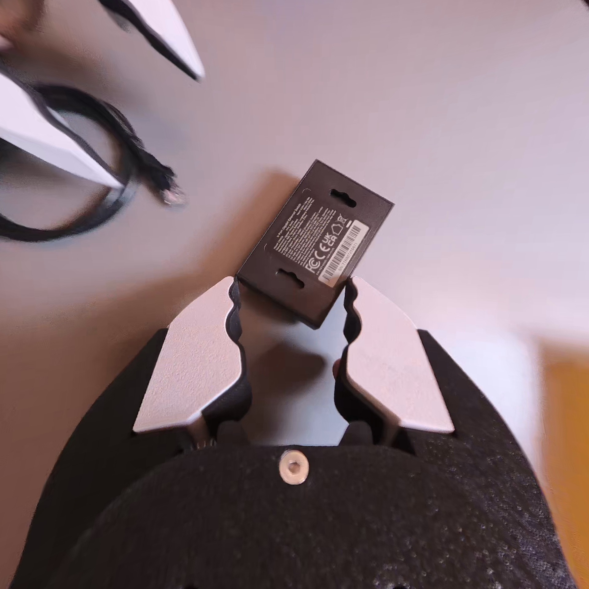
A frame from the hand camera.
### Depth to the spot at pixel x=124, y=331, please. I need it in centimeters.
16 centimeters

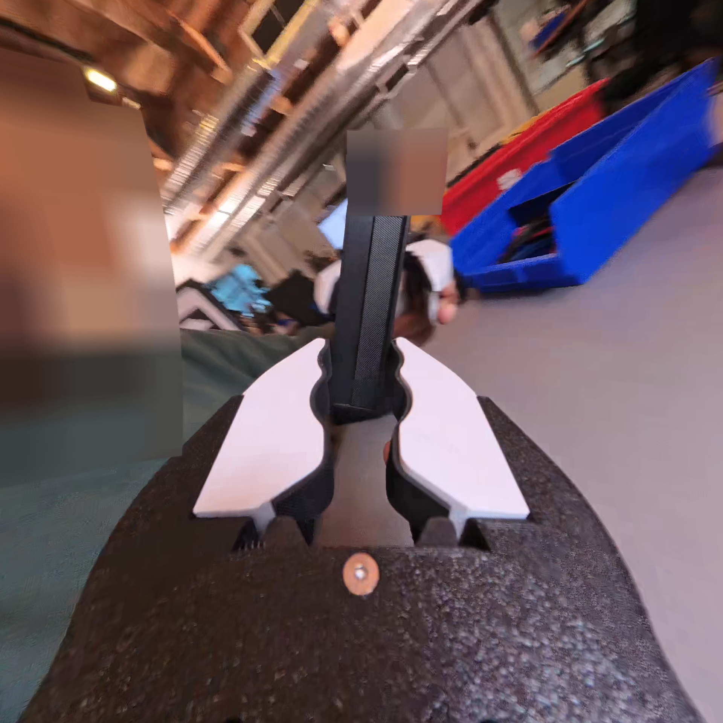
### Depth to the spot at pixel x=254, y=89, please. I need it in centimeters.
299 centimeters

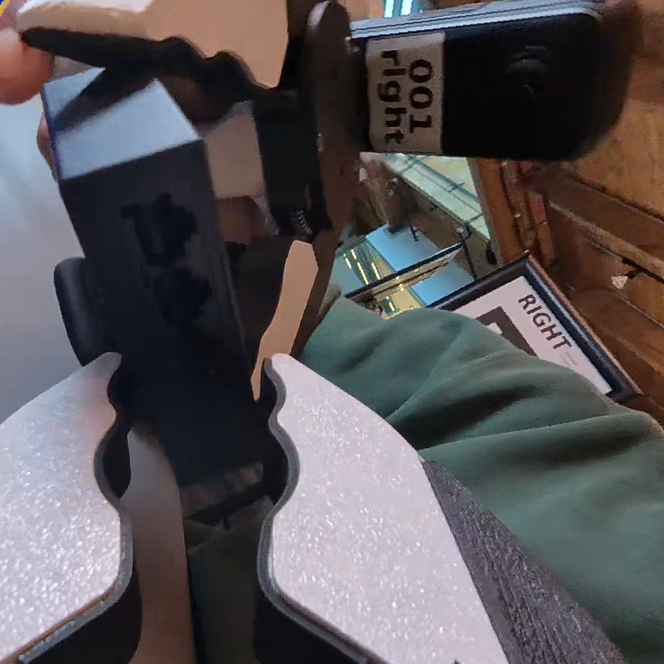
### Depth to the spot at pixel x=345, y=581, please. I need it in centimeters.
7 centimeters

